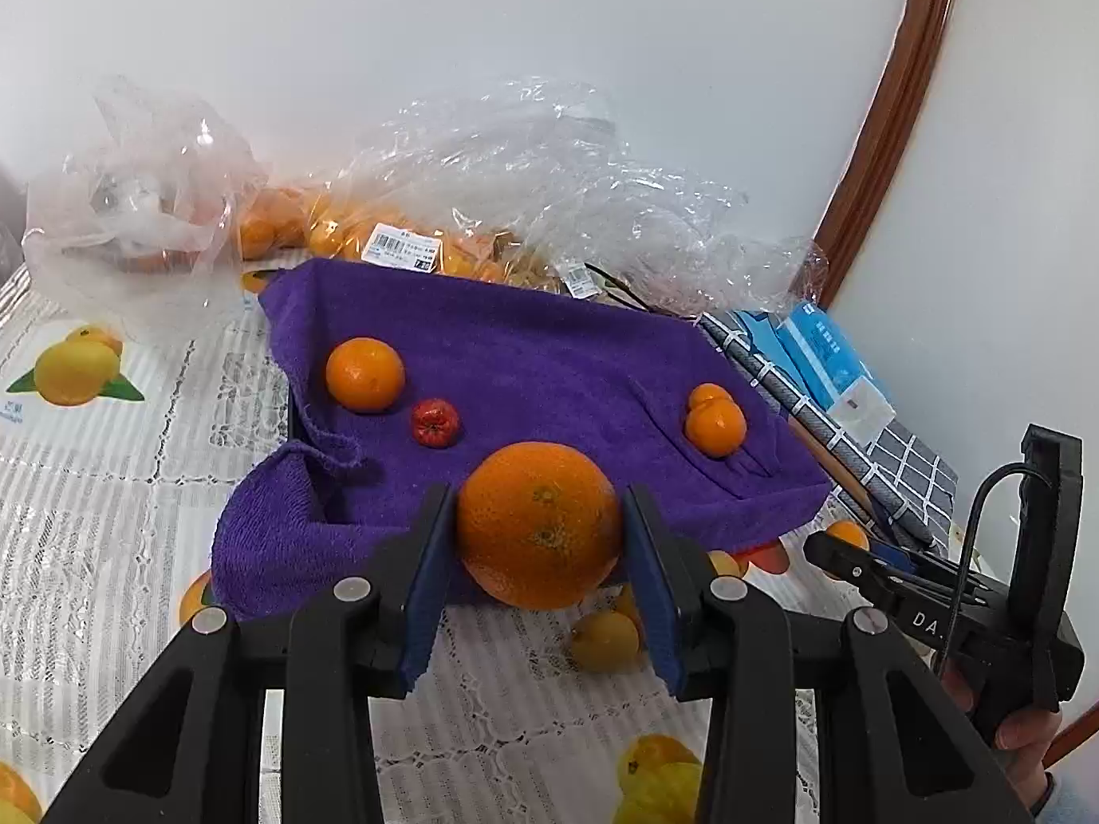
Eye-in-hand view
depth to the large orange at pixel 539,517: 105 millimetres
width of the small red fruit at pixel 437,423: 24 millimetres
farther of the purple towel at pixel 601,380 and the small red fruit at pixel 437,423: the purple towel
